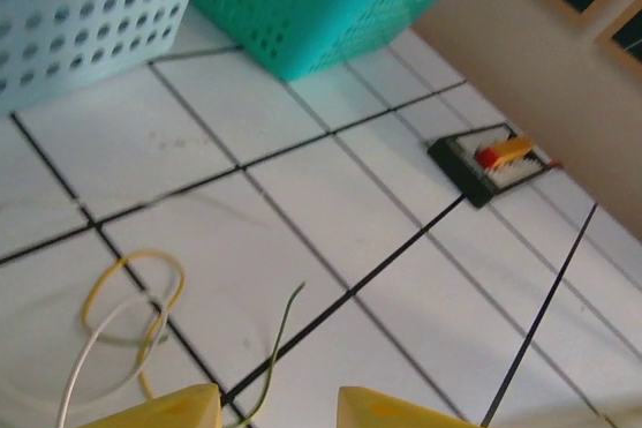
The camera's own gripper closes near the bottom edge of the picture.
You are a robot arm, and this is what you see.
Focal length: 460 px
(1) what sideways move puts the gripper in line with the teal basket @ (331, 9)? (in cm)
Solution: 3.5 cm right.
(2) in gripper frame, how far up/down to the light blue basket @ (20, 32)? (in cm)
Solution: 6.7 cm up.
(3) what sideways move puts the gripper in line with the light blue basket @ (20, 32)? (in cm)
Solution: 10.8 cm left.
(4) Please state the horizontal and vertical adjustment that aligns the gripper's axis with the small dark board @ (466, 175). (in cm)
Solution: 15.8 cm right and 4.5 cm down.
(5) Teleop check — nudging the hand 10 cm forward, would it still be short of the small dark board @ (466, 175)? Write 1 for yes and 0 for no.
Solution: 1
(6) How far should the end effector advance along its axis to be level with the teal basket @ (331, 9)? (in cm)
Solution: Around 25.4 cm.
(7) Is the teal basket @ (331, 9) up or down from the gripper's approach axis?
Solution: Up.
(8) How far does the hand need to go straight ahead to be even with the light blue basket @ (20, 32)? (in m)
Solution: Around 0.140 m.
